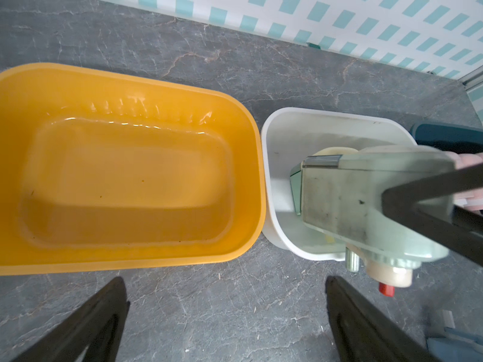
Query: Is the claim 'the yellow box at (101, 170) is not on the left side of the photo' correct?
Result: No
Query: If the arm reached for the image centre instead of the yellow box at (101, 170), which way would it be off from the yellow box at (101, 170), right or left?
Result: Right
